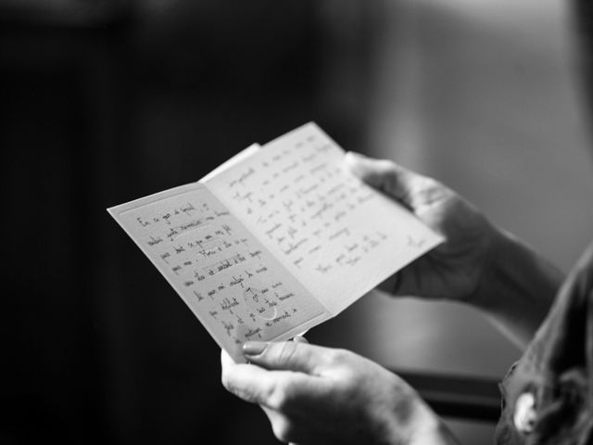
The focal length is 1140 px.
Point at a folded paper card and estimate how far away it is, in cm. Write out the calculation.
Pixel: (275, 240)
Opposite edges: (142, 248), (436, 235)
Size in the image = √((436 - 142)² + (248 - 235)²) = 294 px
Real size ≈ 19.5 cm
Distance from the camera = focal length · real size / size in the image = 1140 · 19.5 / 294 = 75.6 cm
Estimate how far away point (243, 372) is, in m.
0.654
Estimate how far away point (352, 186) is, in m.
0.837
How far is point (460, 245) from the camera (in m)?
0.845
